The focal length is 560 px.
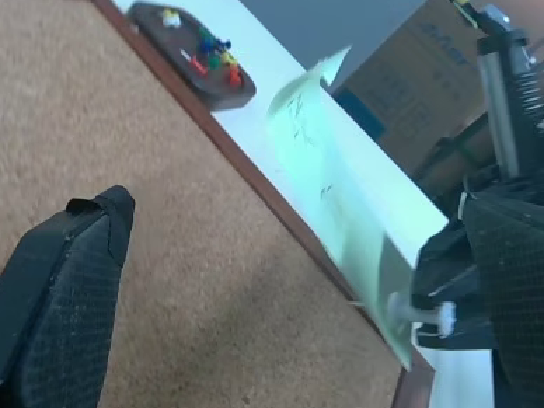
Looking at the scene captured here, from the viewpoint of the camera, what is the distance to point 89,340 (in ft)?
0.27

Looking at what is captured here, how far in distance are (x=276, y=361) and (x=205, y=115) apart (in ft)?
0.49

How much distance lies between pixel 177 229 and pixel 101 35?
12.9 cm

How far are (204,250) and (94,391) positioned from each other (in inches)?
5.62

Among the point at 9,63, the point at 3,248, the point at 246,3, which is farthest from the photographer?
the point at 246,3

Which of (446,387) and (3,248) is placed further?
(446,387)

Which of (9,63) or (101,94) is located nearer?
(9,63)

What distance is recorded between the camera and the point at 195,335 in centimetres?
19.1

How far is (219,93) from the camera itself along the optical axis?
1.143 feet

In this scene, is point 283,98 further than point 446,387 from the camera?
No

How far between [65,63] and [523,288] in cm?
21.8

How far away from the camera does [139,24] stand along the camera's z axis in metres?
0.34

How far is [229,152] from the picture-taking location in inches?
11.75

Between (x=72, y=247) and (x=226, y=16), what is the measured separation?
0.51 m

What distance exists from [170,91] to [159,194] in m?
0.09

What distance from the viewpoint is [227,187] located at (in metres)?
0.27

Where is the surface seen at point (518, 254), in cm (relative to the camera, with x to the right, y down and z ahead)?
(3.8, 0.8, 8.7)

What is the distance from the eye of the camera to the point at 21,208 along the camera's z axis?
17.1 centimetres

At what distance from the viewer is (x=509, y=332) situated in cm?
9.1

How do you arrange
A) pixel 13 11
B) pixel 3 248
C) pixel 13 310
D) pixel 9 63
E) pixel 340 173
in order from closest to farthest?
1. pixel 13 310
2. pixel 3 248
3. pixel 340 173
4. pixel 9 63
5. pixel 13 11

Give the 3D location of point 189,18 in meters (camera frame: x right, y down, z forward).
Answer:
(-0.061, -0.137, 0.397)

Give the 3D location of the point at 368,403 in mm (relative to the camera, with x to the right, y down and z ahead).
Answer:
(40, 84, 240)

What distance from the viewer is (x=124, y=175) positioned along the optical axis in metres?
0.22
